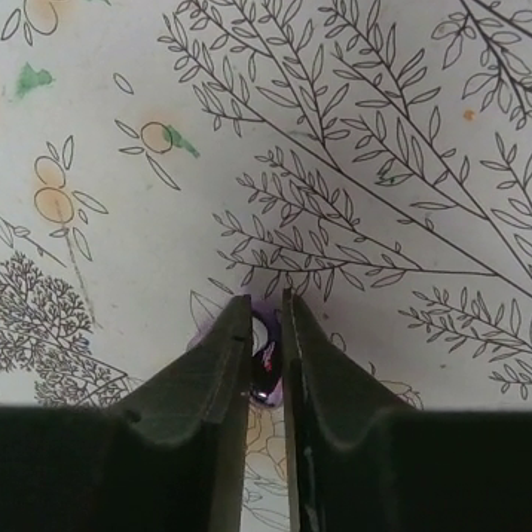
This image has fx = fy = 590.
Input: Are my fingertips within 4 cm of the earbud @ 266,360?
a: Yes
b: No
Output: a
